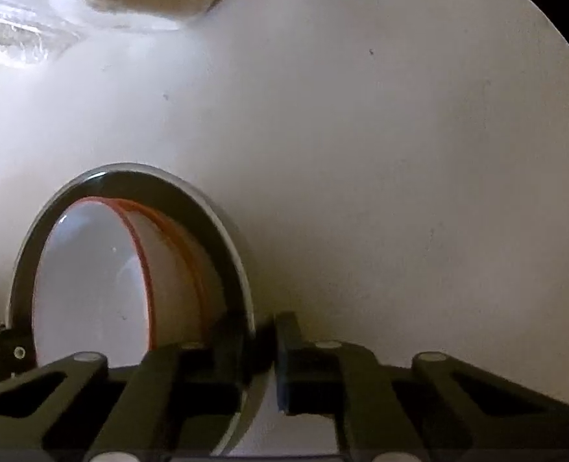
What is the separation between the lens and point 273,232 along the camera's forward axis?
7.28 inches

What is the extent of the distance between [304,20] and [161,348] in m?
0.158

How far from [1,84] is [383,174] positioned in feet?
0.973

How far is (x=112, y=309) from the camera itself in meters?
0.153

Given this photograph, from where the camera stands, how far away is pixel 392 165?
0.169 m

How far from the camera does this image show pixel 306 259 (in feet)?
0.580

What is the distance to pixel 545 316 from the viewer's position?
136mm

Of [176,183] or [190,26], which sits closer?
[176,183]

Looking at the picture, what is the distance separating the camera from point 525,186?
0.146m

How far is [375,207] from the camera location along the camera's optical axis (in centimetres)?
16.9

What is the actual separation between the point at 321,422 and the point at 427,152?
10.2 cm

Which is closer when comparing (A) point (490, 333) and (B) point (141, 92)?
(A) point (490, 333)

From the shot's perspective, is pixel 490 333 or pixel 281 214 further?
pixel 281 214

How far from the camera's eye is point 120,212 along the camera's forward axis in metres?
0.135

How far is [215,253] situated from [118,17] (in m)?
0.132

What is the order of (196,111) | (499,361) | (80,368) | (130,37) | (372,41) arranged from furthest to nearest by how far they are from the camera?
(130,37), (196,111), (372,41), (499,361), (80,368)

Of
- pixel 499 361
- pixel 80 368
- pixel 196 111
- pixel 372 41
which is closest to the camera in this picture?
pixel 80 368

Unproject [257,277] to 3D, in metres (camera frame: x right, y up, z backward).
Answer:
(-0.010, -0.018, -0.184)

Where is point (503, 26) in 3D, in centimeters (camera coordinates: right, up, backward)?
(8.3, 7.6, -15.7)

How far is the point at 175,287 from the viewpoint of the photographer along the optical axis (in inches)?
4.86

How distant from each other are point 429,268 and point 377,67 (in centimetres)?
8.0

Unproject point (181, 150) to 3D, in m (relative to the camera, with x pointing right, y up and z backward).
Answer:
(-0.046, 0.036, -0.213)

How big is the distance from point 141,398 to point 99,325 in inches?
3.50
